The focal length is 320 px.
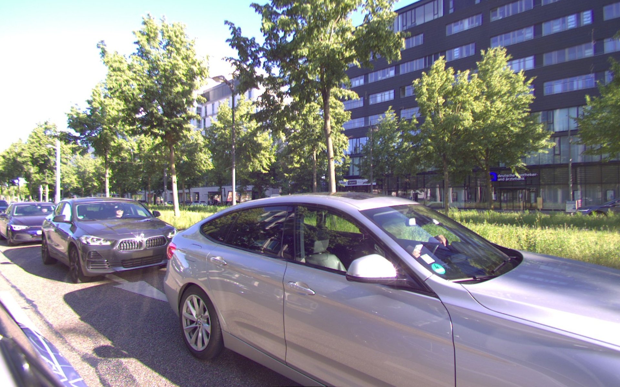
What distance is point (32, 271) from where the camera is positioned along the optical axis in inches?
272

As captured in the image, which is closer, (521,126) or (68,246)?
(68,246)

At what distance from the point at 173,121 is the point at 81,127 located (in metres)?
11.4

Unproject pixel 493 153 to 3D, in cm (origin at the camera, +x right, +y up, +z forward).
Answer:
(1620, 330, 2767)

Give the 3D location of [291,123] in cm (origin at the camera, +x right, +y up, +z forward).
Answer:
(-47, 231, 1105)

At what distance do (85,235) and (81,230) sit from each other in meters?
0.21

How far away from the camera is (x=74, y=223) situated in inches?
243

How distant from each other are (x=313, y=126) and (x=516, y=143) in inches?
703

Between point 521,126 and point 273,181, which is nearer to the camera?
point 521,126

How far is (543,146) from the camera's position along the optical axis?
27.3 metres

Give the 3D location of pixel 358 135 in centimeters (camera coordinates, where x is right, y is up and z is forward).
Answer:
(850, 871, 5115)

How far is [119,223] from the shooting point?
613cm

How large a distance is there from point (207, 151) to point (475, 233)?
38324mm

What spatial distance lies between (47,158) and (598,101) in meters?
50.4

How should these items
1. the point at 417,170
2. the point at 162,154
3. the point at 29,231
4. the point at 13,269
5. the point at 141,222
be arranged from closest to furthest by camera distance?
the point at 141,222 → the point at 13,269 → the point at 29,231 → the point at 417,170 → the point at 162,154

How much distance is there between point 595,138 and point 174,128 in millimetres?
28590

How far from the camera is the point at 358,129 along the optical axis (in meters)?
51.4

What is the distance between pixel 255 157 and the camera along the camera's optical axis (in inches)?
1220

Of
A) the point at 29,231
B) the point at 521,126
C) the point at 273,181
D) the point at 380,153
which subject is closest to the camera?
the point at 29,231

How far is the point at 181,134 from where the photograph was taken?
1604 centimetres

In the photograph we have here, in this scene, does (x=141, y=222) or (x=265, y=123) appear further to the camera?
(x=265, y=123)

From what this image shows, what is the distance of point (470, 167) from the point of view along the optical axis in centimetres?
2655

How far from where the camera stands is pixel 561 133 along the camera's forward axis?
34.7 metres
